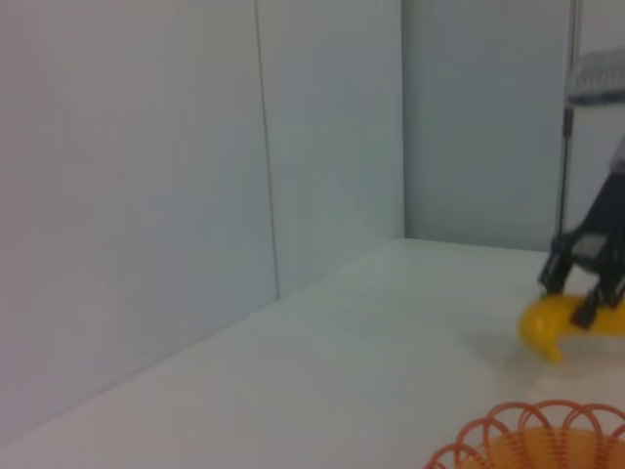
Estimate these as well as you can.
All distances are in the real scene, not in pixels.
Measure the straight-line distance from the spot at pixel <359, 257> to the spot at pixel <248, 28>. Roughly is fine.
Approximately 16 in.
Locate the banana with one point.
<557, 323>
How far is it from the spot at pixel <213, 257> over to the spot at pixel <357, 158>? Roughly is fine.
Approximately 14 in.
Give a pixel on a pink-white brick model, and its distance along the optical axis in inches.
Not in frame.
